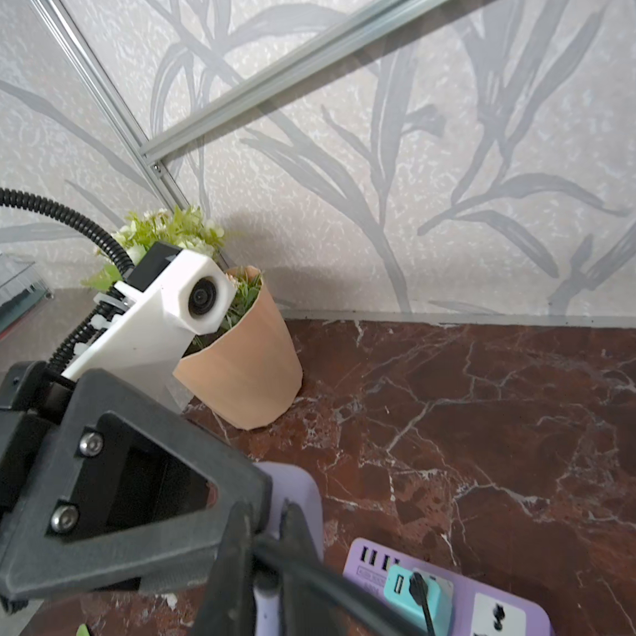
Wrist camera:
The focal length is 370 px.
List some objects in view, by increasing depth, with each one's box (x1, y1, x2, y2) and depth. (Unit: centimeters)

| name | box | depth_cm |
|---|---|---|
| teal plug adapter | [383, 564, 454, 636] | 28.9 |
| purple power strip | [343, 538, 553, 636] | 29.2 |
| beige flower pot | [174, 282, 302, 429] | 52.6 |

